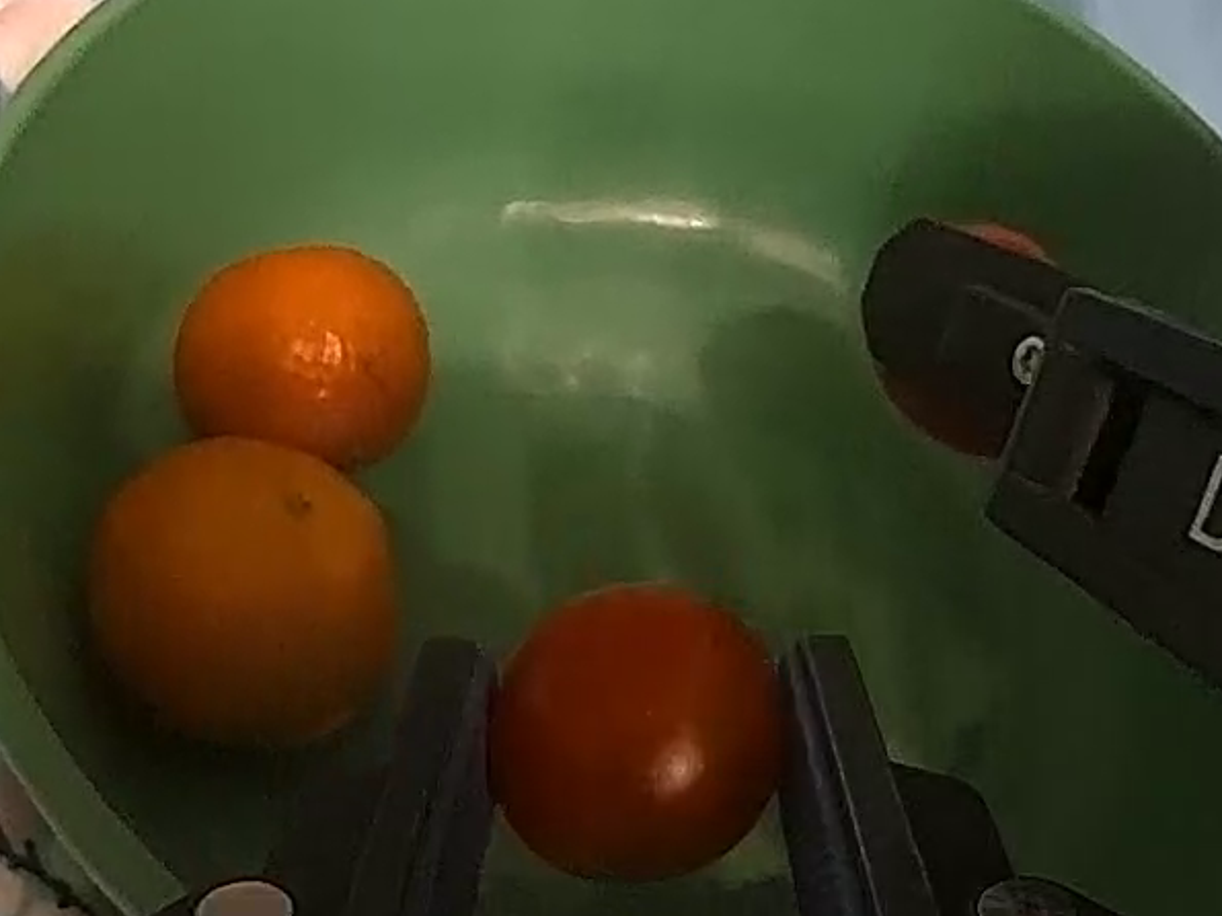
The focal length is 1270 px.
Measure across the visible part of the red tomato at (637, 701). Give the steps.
Actual span ≈ 2.7 cm
Edges: (637, 586), (637, 880)
Span in the image = 880 - 586 = 294 px
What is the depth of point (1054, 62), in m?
0.217
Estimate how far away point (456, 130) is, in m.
0.231
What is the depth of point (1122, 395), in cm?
7.1
